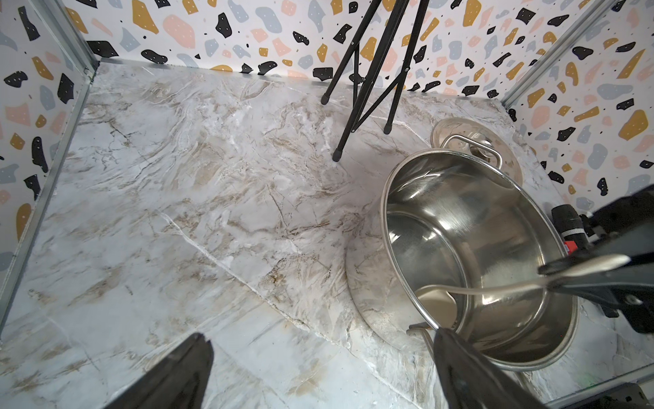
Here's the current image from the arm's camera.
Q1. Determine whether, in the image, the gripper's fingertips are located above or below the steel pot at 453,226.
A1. In the image, the gripper's fingertips are below the steel pot at 453,226.

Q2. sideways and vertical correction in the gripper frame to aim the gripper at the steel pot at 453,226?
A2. It's 9.9 in to the right and 5.3 in down in the gripper's frame.

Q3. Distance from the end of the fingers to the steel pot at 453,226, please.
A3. Close to 16.9 in.

